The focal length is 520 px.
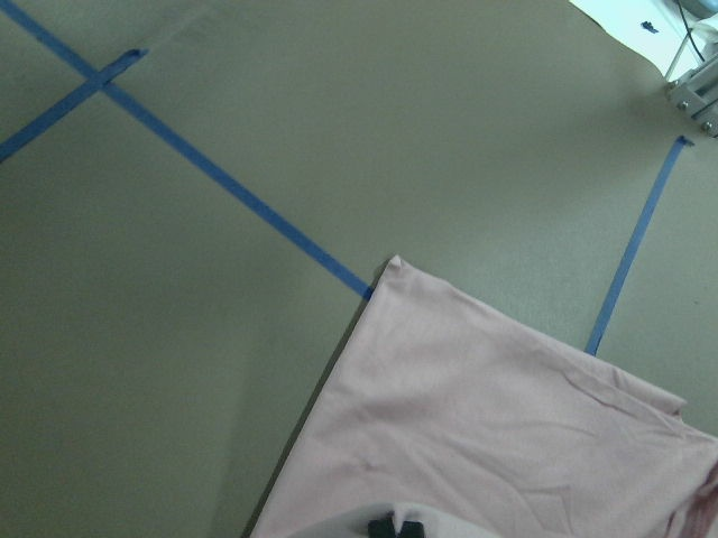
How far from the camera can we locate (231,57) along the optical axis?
0.396 m

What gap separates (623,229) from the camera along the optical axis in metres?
0.455

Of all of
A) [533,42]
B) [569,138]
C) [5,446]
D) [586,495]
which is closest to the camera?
[5,446]

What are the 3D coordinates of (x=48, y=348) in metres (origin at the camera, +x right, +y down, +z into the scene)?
(-0.175, 0.043, 0.293)

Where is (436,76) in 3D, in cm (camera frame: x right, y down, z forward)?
(6.7, -16.9, 45.2)

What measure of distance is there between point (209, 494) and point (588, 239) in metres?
0.349

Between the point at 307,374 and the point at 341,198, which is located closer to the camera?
the point at 307,374

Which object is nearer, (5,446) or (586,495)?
(5,446)

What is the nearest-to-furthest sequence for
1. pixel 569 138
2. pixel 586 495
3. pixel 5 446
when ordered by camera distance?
1. pixel 5 446
2. pixel 586 495
3. pixel 569 138

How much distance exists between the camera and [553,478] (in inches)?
14.02

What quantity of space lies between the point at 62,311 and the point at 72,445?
0.076 m

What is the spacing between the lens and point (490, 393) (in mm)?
364

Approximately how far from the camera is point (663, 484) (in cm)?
38.0

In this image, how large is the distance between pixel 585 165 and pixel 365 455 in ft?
1.064

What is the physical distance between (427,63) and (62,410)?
381 mm

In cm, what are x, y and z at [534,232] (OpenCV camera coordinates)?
(14.2, -3.2, 42.5)

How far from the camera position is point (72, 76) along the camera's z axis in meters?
0.353

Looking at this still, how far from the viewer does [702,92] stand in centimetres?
50.5

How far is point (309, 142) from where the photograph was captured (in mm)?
391

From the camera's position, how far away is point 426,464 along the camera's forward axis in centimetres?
33.2

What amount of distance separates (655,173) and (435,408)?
32.9 cm

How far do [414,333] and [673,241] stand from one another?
0.906ft

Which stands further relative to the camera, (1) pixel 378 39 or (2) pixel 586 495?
(1) pixel 378 39
